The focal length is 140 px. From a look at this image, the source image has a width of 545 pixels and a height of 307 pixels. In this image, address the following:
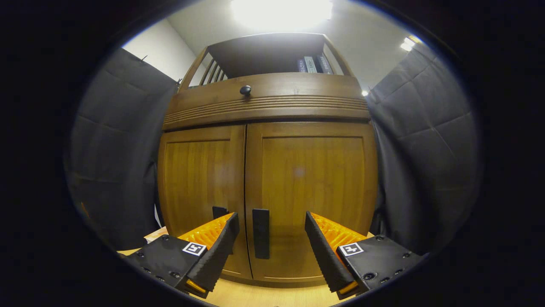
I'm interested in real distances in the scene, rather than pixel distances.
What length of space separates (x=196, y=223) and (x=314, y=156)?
33.2cm

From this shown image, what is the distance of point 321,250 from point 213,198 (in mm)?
259

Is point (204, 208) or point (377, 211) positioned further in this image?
point (377, 211)

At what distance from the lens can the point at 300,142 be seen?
257mm

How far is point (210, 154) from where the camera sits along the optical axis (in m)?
0.280

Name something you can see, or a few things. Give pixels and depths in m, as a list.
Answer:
- double-door shoe cabinet [265, 170]: 0.260 m

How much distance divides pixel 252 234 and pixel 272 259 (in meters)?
0.097

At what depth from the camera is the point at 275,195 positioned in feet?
0.827

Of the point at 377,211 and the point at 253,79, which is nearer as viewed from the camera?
the point at 253,79

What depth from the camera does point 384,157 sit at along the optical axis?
0.746m

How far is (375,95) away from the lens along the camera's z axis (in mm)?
800

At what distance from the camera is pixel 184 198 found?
0.901 feet

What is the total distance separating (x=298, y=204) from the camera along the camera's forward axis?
0.802 feet

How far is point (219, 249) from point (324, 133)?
0.264 metres

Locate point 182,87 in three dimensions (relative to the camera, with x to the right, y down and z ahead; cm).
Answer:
(-32.0, -27.7, 34.1)

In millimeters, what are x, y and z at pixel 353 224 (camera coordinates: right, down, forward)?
(171, 164, 222)

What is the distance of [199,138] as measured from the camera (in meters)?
0.286
